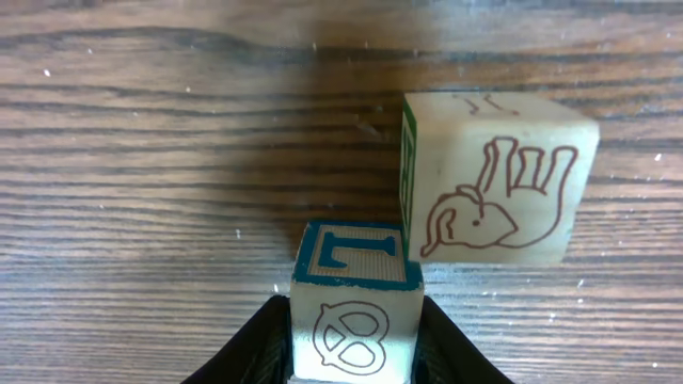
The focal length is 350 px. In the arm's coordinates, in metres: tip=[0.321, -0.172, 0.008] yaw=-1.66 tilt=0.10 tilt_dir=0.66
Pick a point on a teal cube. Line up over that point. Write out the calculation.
Teal cube: at (358, 256)
Spot straight below the gripper: (339, 315)
Offset right in the image ≈ 0.005 m
Offset up in the image ≈ 0.021 m
Image right, in the arm's axes = (cos(yaw), sin(yaw)) = (cos(-1.66), sin(-1.66)) = (-0.089, -0.996)
Image up, in the arm's axes = (-sin(yaw), cos(yaw)) = (0.996, -0.089)
Move = offset right × image right + offset up × image up = 0.005 × (-0.089, -0.996) + 0.021 × (0.996, -0.089) = (0.020, -0.007) m
Target = tip + move = (0.321, -0.172) + (0.020, -0.007) = (0.341, -0.179) m
Length of the move = √(0.020² + (-0.007)²) = 0.021 m
Lined up to begin with (within 0.02 m)? 0.021 ≥ 0.02, so no
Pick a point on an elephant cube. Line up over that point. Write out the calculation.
Elephant cube: at (496, 175)
Spot straight below the gripper: (339, 315)
Offset right in the image ≈ 0.029 m
Offset up in the image ≈ 0.047 m
Image right, in the arm's axes = (cos(yaw), sin(yaw)) = (cos(-1.66), sin(-1.66)) = (-0.089, -0.996)
Image up, in the arm's axes = (-sin(yaw), cos(yaw)) = (0.996, -0.089)
Move = offset right × image right + offset up × image up = 0.029 × (-0.089, -0.996) + 0.047 × (0.996, -0.089) = (0.044, -0.033) m
Target = tip + move = (0.321, -0.172) + (0.044, -0.033) = (0.365, -0.205) m
Length of the move = √(0.044² + (-0.033)²) = 0.055 m
Lined up to begin with (within 0.02 m)? 0.055 ≥ 0.02, so no
